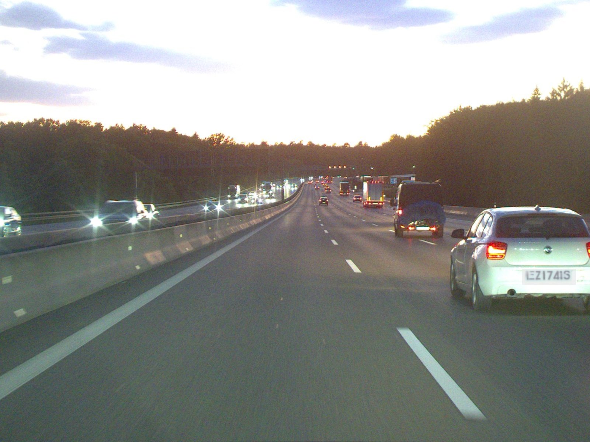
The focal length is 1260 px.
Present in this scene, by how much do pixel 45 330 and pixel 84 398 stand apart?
485cm

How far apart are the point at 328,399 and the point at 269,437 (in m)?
1.50

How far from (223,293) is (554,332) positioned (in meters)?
6.79

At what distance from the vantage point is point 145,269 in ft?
82.6

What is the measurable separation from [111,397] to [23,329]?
5197mm

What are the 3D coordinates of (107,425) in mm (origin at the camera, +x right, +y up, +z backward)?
(-1246, -1351, -8414)

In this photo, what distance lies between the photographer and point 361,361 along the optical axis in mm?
11643

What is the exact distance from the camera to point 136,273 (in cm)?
2403

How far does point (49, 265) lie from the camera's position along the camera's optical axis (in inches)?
678

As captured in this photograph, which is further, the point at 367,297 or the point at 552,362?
the point at 367,297

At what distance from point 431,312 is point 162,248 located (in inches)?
539

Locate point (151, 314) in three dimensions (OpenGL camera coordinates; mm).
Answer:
(-1852, -1192, -16275)

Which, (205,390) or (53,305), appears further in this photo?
(53,305)

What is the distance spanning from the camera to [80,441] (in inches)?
307

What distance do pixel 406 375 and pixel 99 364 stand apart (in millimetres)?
2841

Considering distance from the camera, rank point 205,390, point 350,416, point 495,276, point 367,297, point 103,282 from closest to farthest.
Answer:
1. point 350,416
2. point 205,390
3. point 495,276
4. point 367,297
5. point 103,282

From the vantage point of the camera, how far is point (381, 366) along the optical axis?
11.2m

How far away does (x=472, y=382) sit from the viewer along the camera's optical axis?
10.3m

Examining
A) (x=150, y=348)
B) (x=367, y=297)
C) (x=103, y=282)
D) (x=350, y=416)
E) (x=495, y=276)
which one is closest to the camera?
(x=350, y=416)

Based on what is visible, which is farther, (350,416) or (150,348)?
(150,348)

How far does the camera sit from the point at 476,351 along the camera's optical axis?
1240 centimetres

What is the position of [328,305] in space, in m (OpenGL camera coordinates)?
(0.47, -1.18, -17.68)

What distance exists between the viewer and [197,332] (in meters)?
14.1
